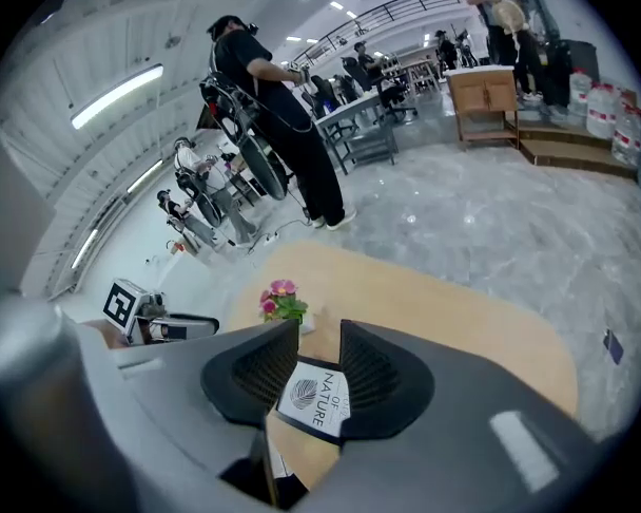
how far between the spot at x=393, y=157 and the spot at x=230, y=258
[feet] Leave out the unit.
9
How far does the camera sit from the spot at x=393, y=157 in feet? Leave out the unit.
5
Any idea how far the spot at x=381, y=120 is from the spot at x=411, y=265 in feet? Leave out the unit.
5
Between the spot at x=381, y=120 and the spot at x=327, y=266, which is at greater depth?
spot at x=381, y=120
Which lies at the greater depth: the spot at x=230, y=258 or the spot at x=350, y=210?
spot at x=230, y=258
